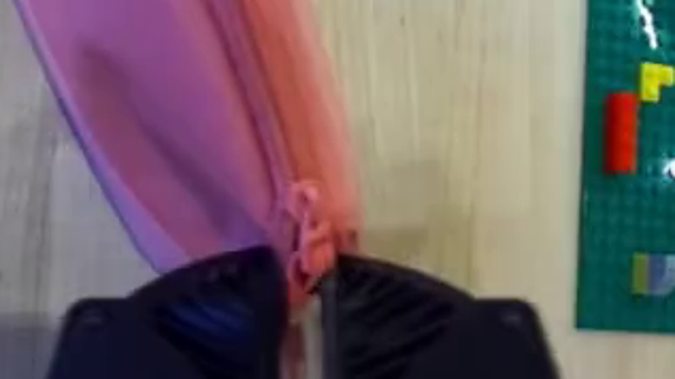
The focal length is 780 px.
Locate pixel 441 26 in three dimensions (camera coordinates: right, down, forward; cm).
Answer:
(4.0, -6.4, 30.7)

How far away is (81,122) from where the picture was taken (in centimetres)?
24.0

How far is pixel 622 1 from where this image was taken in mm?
339

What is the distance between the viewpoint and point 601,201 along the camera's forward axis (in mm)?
327

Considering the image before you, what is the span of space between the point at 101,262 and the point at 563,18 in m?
0.211

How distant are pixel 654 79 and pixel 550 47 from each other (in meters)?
0.050

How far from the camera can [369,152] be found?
29.2cm

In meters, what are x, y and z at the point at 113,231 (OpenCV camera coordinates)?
(-0.074, 0.014, 0.253)

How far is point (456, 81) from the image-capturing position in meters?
0.308

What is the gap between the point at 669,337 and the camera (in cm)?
33.7

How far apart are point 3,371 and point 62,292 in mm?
30

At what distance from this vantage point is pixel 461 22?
12.24 inches

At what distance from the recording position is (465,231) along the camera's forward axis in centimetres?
30.5

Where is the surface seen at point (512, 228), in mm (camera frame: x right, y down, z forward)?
(69, 16, 313)

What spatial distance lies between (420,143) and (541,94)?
6.0cm

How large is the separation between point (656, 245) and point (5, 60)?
0.264 m

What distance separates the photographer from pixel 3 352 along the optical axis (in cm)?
23.8
